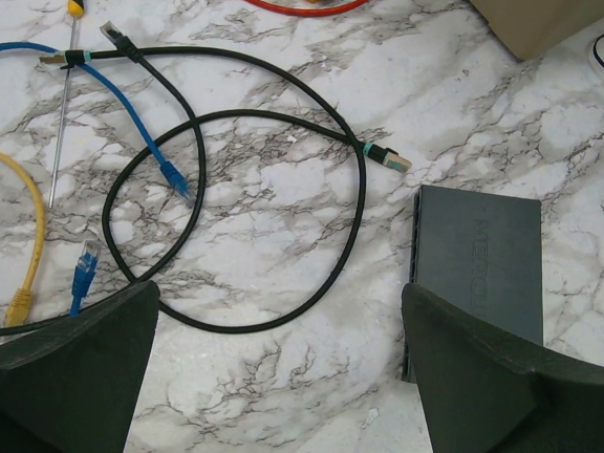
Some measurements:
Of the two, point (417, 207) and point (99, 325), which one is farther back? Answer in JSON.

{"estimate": "point (417, 207)"}

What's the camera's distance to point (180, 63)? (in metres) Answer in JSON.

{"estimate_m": 0.404}

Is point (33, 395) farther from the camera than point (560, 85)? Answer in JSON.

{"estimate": false}

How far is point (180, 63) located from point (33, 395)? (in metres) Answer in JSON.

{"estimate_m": 0.385}

